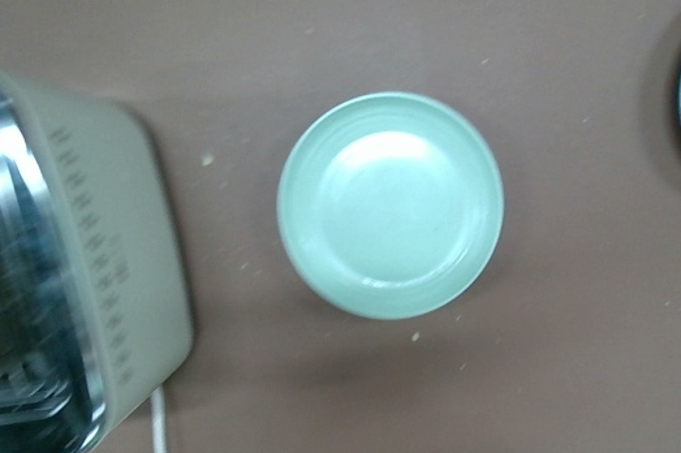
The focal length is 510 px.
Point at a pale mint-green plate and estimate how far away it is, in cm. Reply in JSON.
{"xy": [392, 194], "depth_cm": 46.4}
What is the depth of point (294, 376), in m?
0.505
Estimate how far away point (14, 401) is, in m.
0.305
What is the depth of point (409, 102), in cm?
43.3
